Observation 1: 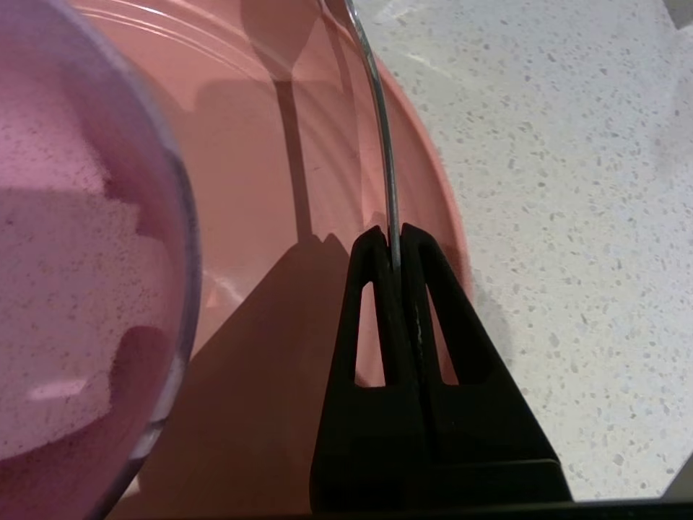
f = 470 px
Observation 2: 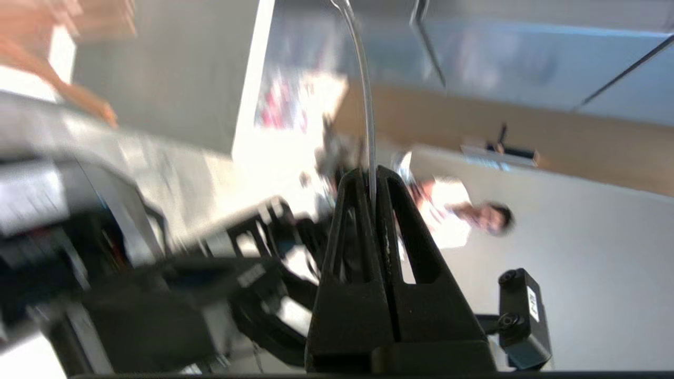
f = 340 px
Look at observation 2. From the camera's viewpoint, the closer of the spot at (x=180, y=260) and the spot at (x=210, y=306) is the spot at (x=210, y=306).
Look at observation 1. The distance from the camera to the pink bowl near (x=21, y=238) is 119 mm.
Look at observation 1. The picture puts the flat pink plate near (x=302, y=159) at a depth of 157 mm.
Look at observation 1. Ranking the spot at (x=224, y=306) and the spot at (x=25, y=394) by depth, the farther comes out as the spot at (x=224, y=306).
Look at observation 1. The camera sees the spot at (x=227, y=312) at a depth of 136 mm.
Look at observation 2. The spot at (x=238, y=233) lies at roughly 694 mm from the camera.
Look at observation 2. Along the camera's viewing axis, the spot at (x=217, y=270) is 480 mm out.
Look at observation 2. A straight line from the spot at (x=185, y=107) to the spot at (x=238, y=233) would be 411 mm long.
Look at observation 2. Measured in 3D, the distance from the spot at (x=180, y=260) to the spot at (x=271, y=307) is 213 mm.
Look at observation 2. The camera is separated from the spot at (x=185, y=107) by 321 mm.
